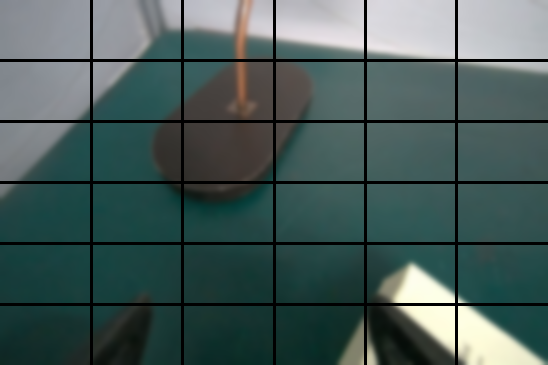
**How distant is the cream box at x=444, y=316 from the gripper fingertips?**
100 millimeters

